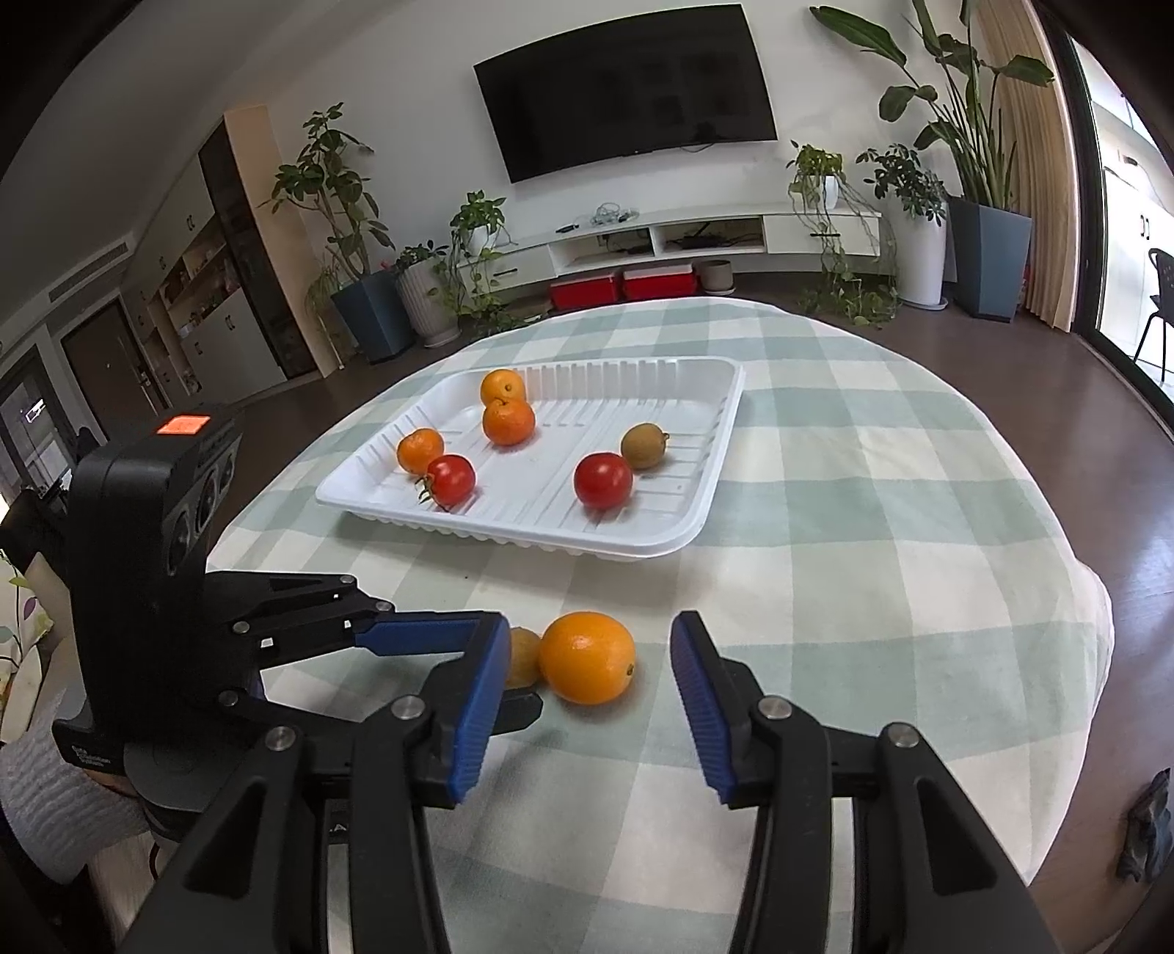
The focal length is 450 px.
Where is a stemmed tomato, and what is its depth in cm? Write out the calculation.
Position in the image: (450, 479)
Endpoints: (437, 456), (463, 505)
Size in the image = √((463 - 437)² + (505 - 456)²) = 55 px
Real size ≈ 3.5 cm
Distance from the camera = focal length × real size / size in the image = 450 × 3.5 / 55 = 28.6 cm
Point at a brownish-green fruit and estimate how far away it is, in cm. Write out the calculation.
Position in the image: (645, 446)
Endpoints: (631, 427), (660, 464)
Size in the image = √((660 - 631)² + (464 - 427)²) = 47 px
Real size ≈ 2.7 cm
Distance from the camera = focal length × real size / size in the image = 450 × 2.7 / 47 = 25.9 cm
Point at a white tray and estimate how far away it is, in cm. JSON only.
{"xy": [705, 507], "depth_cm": 18.4}
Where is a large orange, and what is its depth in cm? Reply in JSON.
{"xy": [588, 657], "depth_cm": 14.7}
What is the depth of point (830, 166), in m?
1.220
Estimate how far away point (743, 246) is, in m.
1.714
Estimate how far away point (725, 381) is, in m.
0.291
